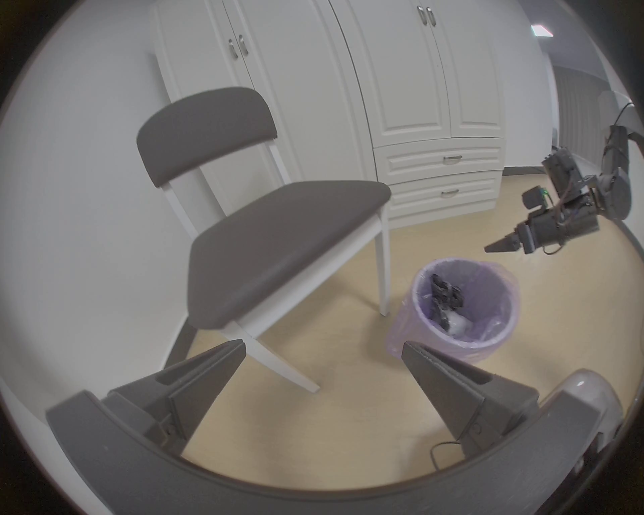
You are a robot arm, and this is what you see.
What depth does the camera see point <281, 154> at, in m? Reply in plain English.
The picture puts point <281, 154> at a depth of 0.679m.
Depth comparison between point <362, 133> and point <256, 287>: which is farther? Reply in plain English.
Of point <362, 133> and point <256, 287>, the one with the larger depth is point <362, 133>.
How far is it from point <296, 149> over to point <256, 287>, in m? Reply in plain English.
The estimated distance from point <256, 287> to point <296, 149> is 0.695m.
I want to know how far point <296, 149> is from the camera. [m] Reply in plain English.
From the lens, point <296, 149> is about 0.666m away.
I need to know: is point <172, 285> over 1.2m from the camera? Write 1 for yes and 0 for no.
0
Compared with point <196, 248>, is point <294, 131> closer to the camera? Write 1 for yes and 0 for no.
0
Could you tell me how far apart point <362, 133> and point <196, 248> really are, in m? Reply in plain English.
Taking depth into account, point <362, 133> and point <196, 248> are 0.730m apart.
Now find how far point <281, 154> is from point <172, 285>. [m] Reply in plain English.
The Euclidean distance from point <172, 285> to point <281, 154> measures 0.780m.
